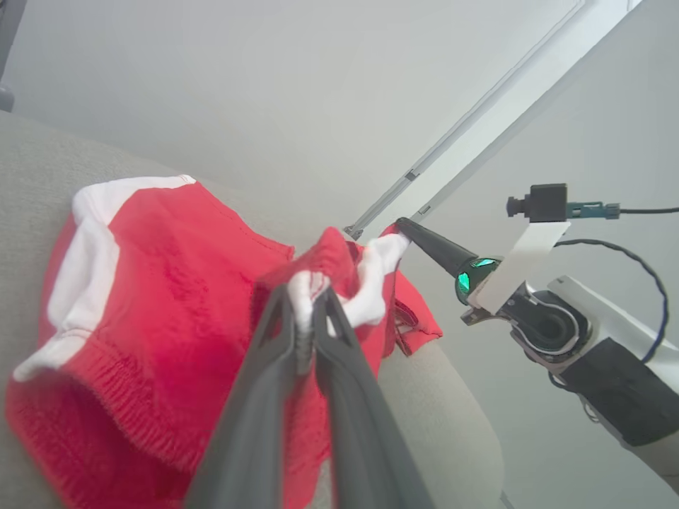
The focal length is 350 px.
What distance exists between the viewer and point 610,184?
0.870 m

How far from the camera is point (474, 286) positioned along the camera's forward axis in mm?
293

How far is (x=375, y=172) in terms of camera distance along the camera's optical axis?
105.5 centimetres

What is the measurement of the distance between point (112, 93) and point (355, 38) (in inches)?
18.22

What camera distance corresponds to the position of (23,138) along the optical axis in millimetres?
240

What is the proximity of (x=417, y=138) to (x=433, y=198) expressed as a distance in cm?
18.6

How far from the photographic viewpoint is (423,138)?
1.055 m

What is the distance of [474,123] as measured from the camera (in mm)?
1051

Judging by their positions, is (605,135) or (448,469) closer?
(448,469)

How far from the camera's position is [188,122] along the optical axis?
63.6 centimetres

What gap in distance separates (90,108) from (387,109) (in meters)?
0.646

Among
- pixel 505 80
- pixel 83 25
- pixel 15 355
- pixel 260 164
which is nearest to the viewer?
pixel 15 355

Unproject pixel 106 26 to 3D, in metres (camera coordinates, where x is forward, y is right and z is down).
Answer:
(0.467, -0.332, -0.328)

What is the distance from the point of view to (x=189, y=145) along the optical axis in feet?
2.198

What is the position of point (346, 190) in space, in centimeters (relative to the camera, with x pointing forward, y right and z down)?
(104.2, 1.9, -18.9)

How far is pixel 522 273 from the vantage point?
262mm

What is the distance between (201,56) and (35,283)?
53.7 cm

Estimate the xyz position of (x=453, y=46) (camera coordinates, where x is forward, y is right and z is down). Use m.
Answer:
(0.854, 0.268, -0.494)

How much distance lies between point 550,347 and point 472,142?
3.028 feet

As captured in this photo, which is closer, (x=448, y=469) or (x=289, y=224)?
(x=448, y=469)

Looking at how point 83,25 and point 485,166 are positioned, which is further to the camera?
point 485,166

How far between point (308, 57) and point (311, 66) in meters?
0.018

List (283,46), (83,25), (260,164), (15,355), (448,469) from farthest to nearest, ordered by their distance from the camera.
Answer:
(260,164) → (283,46) → (83,25) → (448,469) → (15,355)
